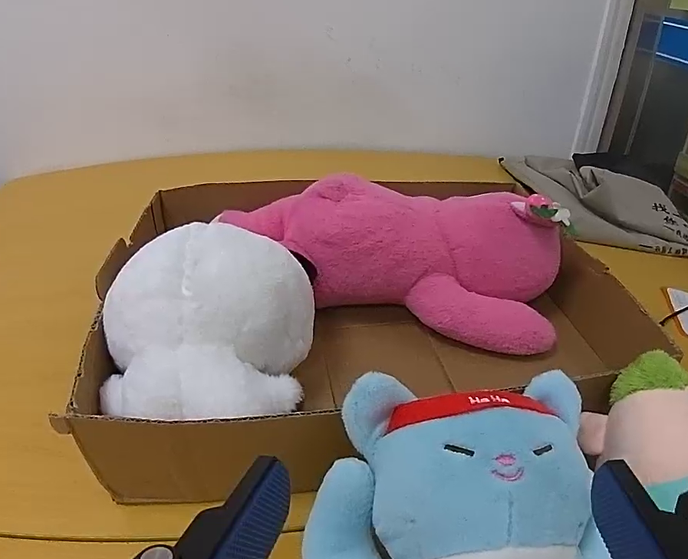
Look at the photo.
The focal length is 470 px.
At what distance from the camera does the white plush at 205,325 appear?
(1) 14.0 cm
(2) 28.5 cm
2
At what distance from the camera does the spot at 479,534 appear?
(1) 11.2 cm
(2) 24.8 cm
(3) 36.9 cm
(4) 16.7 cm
4
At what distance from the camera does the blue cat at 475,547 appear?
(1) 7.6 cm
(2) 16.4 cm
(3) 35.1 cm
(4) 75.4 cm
2
